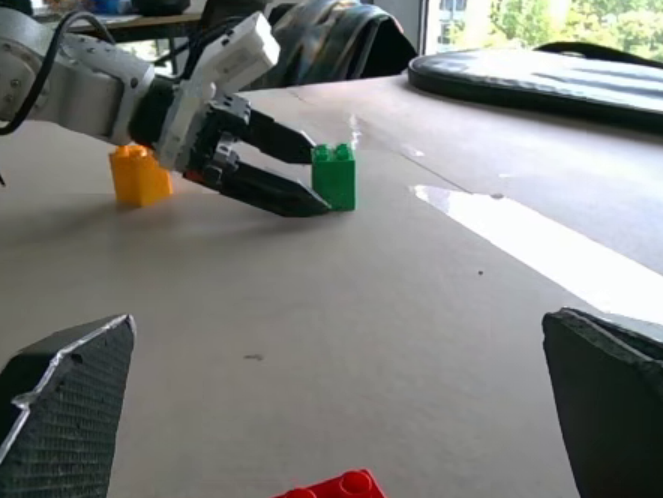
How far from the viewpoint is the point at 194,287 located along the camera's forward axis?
32.9 cm

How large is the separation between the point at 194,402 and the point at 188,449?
0.087ft

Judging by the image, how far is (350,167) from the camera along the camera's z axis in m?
0.41

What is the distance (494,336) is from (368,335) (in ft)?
0.19

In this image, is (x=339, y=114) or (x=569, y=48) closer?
(x=339, y=114)

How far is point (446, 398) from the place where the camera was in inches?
9.60

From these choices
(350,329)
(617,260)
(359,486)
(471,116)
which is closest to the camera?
(359,486)

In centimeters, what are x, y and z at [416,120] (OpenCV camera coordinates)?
(8.9, -13.7, 64.5)

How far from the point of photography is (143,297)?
31.9cm

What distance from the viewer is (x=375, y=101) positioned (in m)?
0.73

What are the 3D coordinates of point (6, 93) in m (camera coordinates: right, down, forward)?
(-0.208, -0.100, 0.366)

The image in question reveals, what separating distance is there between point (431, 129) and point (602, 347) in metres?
0.55

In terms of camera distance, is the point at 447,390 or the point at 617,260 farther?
the point at 617,260

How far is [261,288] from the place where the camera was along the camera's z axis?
12.83 inches

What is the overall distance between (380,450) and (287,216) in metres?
0.23

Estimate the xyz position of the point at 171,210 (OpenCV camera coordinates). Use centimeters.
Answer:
(-11.7, -2.8, 42.6)

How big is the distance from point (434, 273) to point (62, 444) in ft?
0.93

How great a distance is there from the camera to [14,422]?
63 millimetres

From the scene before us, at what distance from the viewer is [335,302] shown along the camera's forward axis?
31.3 centimetres

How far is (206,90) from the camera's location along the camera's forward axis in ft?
1.24

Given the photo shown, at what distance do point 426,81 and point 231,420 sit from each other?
24.90 inches

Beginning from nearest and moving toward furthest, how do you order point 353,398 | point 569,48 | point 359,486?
1. point 359,486
2. point 353,398
3. point 569,48

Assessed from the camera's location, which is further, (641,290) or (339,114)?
(339,114)
